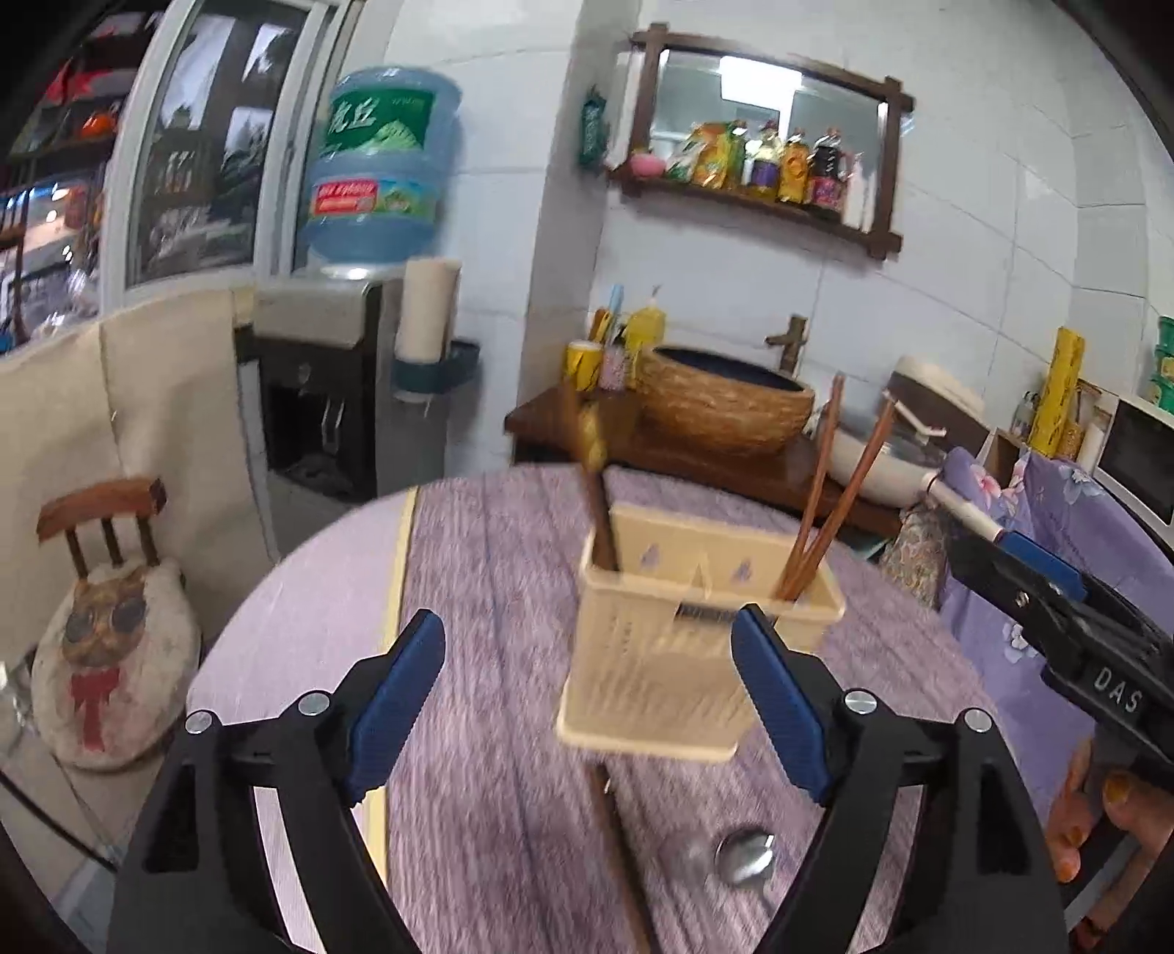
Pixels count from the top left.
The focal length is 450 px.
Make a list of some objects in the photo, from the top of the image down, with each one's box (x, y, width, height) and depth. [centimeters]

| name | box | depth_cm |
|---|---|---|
| blue water bottle jug | [305, 66, 156, 198] | 54.7 |
| black water dispenser | [252, 274, 226, 230] | 69.3 |
| yellow soap bottle | [624, 285, 42, 101] | 106.6 |
| yellow cup | [564, 341, 39, 50] | 103.9 |
| woven vessel sink | [637, 346, 177, 109] | 75.3 |
| brown wooden chopstick | [773, 374, 72, 226] | 25.5 |
| brown wooden chopstick | [781, 400, 113, 201] | 24.5 |
| beige plastic utensil holder | [556, 505, 289, 257] | 23.2 |

